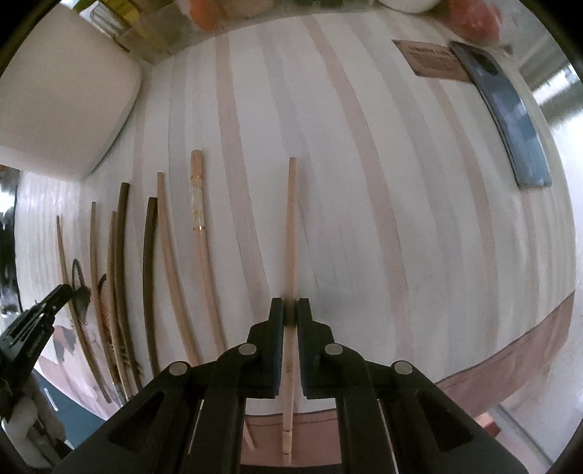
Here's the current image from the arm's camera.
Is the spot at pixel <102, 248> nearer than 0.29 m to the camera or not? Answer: Yes
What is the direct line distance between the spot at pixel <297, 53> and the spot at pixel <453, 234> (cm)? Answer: Approximately 17.6 cm
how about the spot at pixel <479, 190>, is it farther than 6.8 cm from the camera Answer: Yes
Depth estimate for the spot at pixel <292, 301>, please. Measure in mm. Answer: Approximately 120 mm
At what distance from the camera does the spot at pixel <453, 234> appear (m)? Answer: Approximately 0.117 m
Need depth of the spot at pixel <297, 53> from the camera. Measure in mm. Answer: Approximately 128 mm
